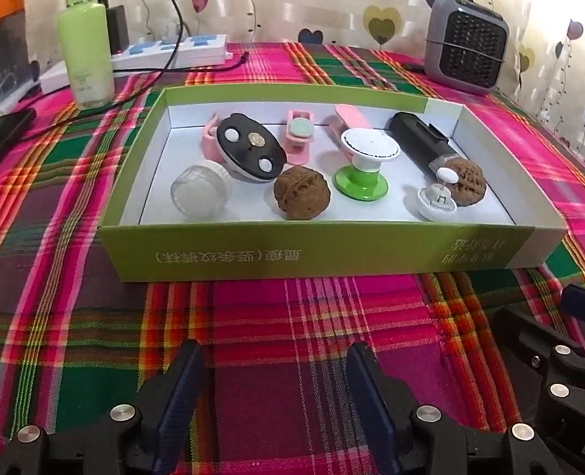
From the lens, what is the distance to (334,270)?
14.6 cm

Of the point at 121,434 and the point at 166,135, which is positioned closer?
the point at 121,434

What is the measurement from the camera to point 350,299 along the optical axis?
0.475ft

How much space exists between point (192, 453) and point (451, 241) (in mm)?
136

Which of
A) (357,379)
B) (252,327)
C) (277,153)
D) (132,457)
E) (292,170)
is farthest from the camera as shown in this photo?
(277,153)

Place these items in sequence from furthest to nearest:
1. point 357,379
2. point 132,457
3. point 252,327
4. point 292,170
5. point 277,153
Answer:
point 277,153
point 292,170
point 252,327
point 357,379
point 132,457

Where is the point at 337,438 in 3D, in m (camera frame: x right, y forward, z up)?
(0.017, 0.103, -0.071)

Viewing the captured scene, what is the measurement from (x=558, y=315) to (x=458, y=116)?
0.180 metres

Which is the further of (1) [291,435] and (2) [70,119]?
(2) [70,119]

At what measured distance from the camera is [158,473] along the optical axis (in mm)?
57

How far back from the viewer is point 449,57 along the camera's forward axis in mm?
358

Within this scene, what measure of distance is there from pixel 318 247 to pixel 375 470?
0.089 meters

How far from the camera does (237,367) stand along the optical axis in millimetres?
119

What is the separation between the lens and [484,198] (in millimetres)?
208

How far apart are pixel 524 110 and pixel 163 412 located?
0.578 meters

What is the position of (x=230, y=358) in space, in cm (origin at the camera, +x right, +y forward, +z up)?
(-2.4, 12.1, -4.6)

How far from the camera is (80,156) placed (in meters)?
0.211

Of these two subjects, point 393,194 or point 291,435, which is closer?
point 291,435

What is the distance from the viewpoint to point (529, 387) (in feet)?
0.382

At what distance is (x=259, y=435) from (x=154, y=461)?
0.051m

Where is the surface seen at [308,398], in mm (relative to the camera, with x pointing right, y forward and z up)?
(6, 112, -59)

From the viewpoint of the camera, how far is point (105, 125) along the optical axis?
24.6cm

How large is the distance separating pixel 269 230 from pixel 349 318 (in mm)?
51
